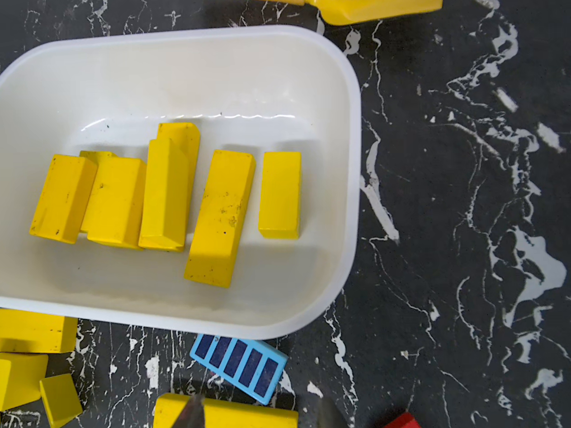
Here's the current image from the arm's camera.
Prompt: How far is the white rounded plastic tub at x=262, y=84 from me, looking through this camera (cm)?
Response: about 21 cm

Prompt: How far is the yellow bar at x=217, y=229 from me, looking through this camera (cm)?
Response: about 21 cm

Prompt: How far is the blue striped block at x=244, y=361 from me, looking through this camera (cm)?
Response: about 19 cm

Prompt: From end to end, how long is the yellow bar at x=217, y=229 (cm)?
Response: about 9 cm

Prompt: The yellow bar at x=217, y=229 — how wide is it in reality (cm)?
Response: about 3 cm

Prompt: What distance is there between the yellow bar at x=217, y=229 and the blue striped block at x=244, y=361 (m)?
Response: about 0.08 m

